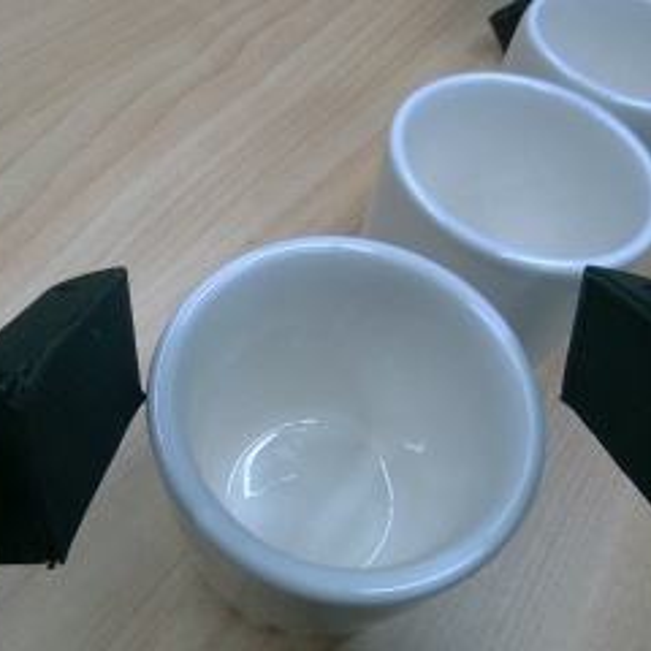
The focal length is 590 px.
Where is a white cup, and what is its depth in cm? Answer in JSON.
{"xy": [348, 405], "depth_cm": 13.9}
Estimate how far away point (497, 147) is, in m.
0.15
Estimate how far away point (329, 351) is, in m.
0.13
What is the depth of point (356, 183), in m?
0.22
